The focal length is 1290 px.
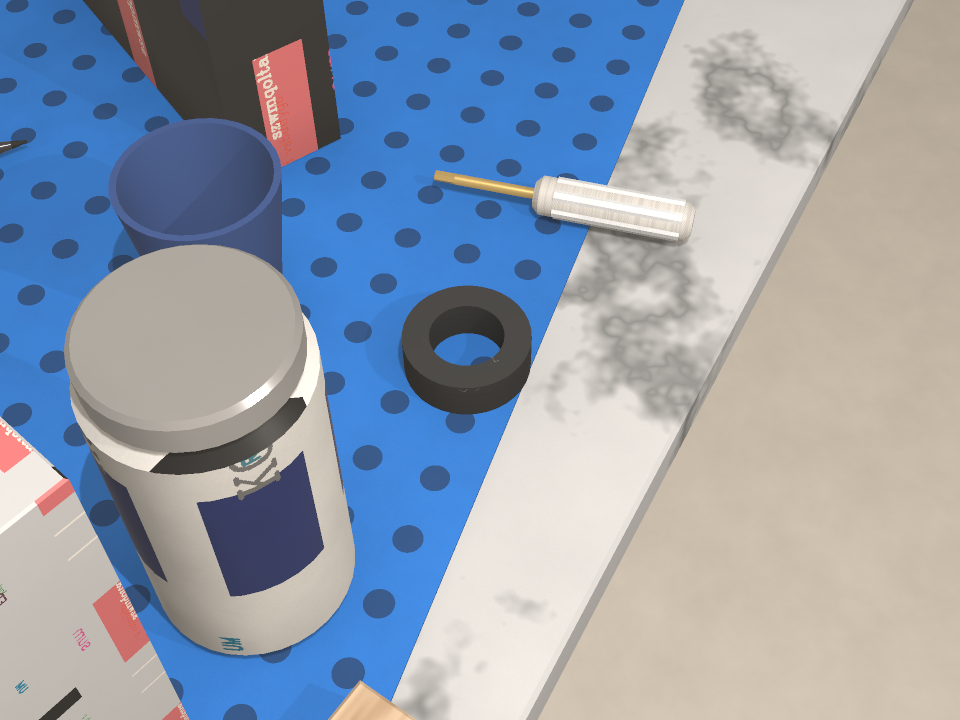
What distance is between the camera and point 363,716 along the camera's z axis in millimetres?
440

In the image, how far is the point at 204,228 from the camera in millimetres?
571

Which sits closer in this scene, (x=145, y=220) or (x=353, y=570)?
(x=353, y=570)

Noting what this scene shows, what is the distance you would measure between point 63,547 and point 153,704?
4.03 inches

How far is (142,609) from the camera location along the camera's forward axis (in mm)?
490

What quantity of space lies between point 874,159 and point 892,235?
122mm

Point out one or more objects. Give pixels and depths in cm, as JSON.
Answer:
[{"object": "cup", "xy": [201, 189], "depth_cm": 55.7}, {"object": "screwdriver", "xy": [595, 205], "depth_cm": 59.1}]

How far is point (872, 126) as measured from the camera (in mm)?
1572

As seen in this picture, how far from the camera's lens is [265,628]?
45.7 centimetres

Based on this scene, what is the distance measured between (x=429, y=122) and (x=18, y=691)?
1.264 ft

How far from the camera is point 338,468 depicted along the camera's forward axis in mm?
442

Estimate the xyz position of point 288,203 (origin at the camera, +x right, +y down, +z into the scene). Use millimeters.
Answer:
(-92, -75, 617)

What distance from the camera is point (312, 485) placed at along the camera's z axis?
1.356 ft

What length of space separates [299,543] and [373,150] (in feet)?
0.877

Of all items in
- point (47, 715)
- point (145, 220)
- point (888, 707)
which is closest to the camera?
point (47, 715)

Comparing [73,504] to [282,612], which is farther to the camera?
[282,612]

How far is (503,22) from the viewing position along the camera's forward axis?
0.696 metres

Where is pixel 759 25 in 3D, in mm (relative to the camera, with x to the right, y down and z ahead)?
(151, -180, 695)
